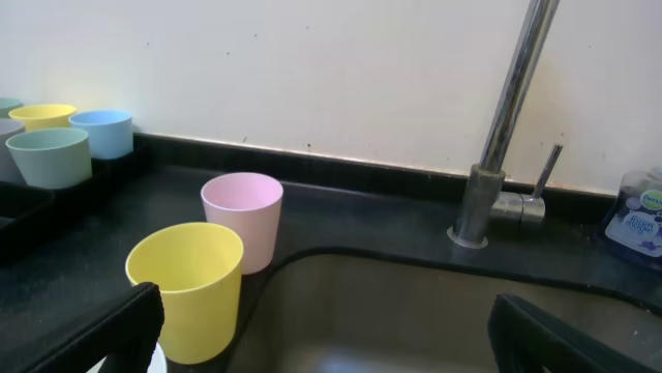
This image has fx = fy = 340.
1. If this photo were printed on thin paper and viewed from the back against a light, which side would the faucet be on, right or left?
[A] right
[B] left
B
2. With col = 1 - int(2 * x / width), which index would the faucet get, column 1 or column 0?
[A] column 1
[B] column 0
B
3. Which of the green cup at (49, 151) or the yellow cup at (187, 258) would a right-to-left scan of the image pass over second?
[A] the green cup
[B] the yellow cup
A
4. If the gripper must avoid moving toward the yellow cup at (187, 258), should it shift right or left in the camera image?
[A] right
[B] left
A
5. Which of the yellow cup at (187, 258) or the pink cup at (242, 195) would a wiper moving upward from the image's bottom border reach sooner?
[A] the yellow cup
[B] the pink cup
A
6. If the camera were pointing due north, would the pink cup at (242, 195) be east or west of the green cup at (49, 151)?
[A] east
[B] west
A
